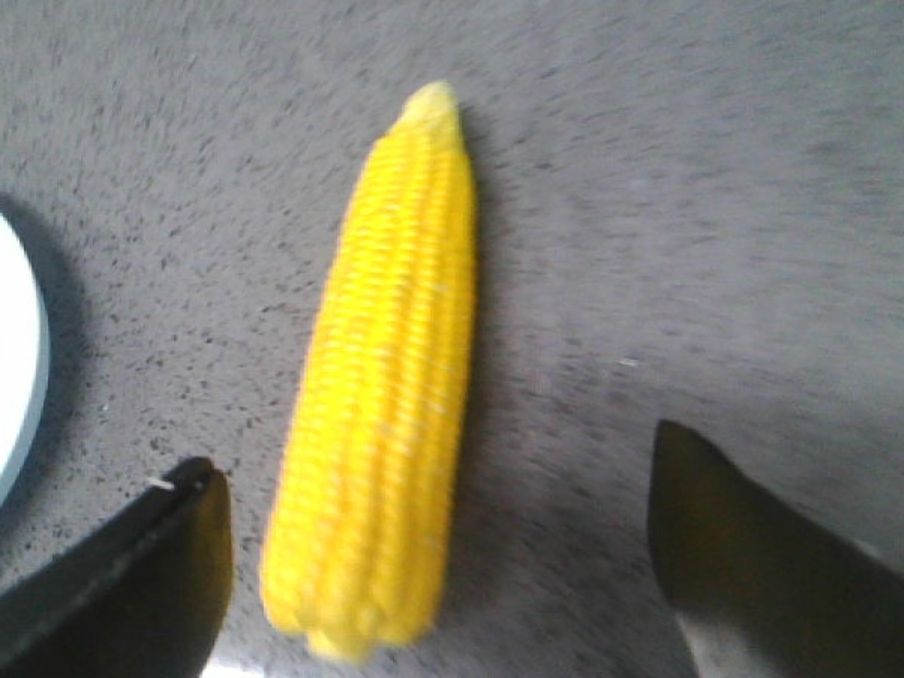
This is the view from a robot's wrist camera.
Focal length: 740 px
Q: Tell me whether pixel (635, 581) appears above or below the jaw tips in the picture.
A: below
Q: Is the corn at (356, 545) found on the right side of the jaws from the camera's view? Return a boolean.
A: false
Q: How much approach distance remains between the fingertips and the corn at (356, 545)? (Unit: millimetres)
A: 53 millimetres
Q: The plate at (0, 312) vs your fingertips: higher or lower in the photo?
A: higher
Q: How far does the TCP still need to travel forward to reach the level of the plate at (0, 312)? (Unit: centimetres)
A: 14.9 centimetres
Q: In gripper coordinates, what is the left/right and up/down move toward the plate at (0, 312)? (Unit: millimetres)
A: left by 157 millimetres; down by 25 millimetres
